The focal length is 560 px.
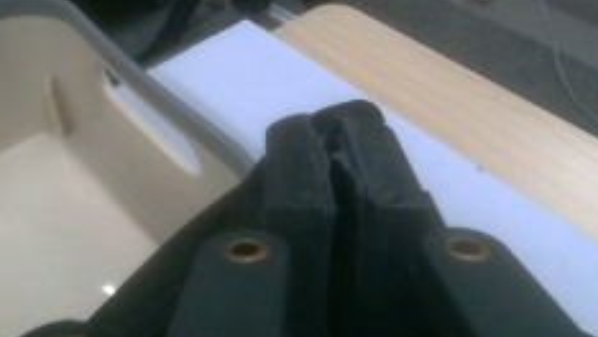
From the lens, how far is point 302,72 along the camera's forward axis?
36.9cm

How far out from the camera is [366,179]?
0.274 ft

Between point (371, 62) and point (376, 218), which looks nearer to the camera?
point (376, 218)

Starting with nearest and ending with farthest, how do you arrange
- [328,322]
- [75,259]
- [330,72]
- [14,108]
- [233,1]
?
1. [328,322]
2. [75,259]
3. [14,108]
4. [330,72]
5. [233,1]

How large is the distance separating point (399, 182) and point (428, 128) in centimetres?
29.4

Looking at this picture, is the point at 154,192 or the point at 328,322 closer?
the point at 328,322

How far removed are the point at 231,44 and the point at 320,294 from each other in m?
0.33

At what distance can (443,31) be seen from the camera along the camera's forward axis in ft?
5.07

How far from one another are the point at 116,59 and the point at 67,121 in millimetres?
91

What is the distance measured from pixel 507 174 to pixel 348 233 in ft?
0.95

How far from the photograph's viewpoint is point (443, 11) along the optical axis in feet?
5.29

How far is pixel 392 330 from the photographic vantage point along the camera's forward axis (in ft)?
0.27

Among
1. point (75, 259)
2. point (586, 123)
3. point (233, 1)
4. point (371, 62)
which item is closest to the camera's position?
point (75, 259)

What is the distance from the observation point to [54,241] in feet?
0.89

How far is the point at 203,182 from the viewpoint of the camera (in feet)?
0.74

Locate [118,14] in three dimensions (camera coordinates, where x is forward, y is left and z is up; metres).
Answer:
(1.264, 0.424, 0.364)

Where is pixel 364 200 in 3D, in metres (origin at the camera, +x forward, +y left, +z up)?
(0.080, -0.009, -0.004)

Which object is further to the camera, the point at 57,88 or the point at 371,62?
the point at 371,62

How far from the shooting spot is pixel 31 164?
0.983 ft

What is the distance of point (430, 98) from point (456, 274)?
1.103 feet

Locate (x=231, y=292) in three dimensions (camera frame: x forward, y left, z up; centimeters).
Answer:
(6.2, 0.8, -1.4)

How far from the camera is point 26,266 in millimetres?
261

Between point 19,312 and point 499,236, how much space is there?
9.18 inches
